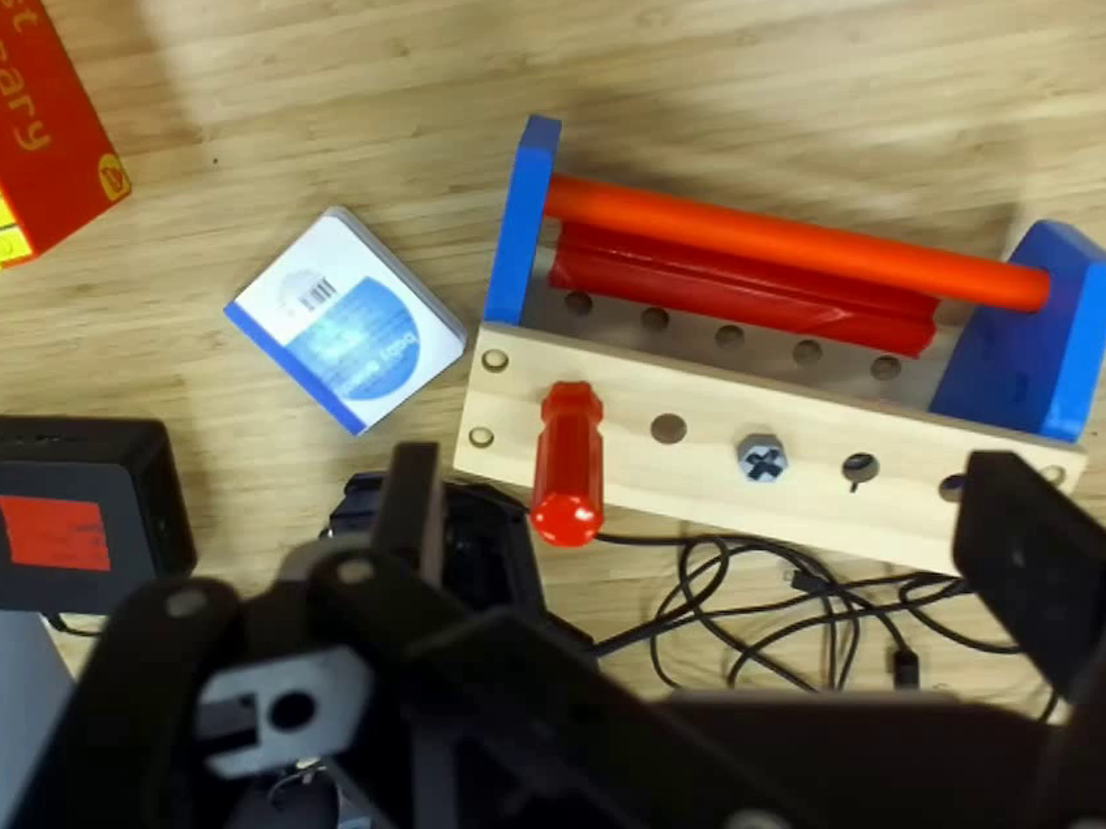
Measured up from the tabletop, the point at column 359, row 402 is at 1.7 cm.
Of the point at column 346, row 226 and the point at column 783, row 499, the point at column 346, row 226 is lower.
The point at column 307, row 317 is 1.7 cm above the tabletop.
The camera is 45.5 cm above the tabletop.
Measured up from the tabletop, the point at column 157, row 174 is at 0.0 cm.
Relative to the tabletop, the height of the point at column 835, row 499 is 11.7 cm.
